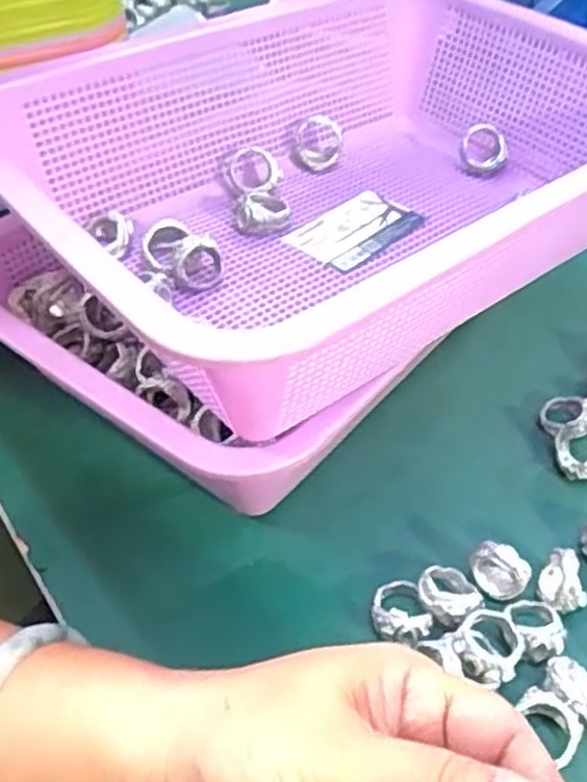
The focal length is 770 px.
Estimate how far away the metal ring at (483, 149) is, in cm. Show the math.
Edge pixels: (483, 122), (483, 176)
Real span ≈ 3.1 cm
Span in pixels = 176 − 122 = 54 px
Distance = focal length × real span / span in pixels = 770 × 3.1 / 54 = 44.2 cm
